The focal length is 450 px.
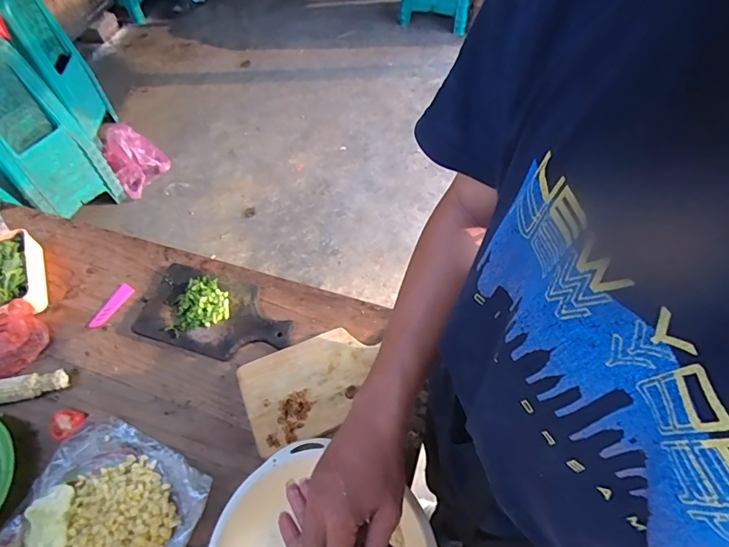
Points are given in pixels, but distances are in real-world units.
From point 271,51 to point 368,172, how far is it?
3.907 feet

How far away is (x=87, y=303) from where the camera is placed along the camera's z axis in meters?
0.776

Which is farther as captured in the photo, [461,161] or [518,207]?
[461,161]

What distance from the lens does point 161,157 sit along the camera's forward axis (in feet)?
6.678

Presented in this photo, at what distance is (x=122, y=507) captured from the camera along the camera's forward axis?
57.7 centimetres

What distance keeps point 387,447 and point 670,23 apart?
340mm

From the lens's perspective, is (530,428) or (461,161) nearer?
(530,428)

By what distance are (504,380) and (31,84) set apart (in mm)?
1851

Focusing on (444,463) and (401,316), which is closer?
(401,316)

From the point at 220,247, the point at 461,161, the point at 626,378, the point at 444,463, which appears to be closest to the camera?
the point at 626,378

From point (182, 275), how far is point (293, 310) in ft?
0.694

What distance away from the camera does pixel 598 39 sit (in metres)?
0.202

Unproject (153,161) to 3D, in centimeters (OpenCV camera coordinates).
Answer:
(-96.6, -51.4, 200.2)

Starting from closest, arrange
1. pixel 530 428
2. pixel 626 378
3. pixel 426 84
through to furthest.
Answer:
pixel 626 378 → pixel 530 428 → pixel 426 84

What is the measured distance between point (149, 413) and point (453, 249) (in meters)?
0.521

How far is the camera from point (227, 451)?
63.8cm

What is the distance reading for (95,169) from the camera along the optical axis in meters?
1.757

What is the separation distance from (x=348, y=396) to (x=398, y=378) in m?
0.256

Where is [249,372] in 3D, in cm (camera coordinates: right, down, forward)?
(-17.6, 15.0, 67.7)

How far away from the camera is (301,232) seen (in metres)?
1.787

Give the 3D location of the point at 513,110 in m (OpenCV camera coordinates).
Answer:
(0.087, -0.097, 0.270)

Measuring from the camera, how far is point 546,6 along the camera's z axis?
22.8 cm

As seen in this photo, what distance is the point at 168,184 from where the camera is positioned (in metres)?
1.980
